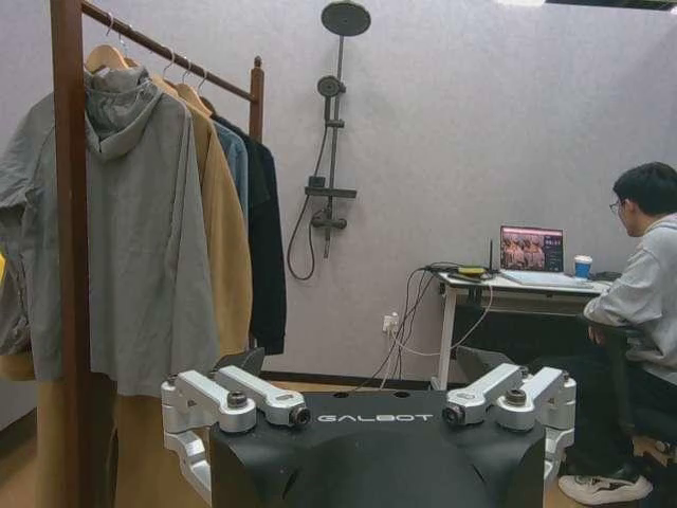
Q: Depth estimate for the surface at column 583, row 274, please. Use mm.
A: Around 2180 mm.
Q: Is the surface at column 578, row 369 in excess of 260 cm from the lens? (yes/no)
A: no
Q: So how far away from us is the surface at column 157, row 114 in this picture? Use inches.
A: Close to 33.6 in.
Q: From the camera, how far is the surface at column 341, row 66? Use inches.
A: About 86.5 in from the camera.
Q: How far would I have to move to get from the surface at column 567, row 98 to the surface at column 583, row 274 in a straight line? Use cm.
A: approx 96.0 cm
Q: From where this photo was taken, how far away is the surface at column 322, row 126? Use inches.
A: Around 89.8 in.
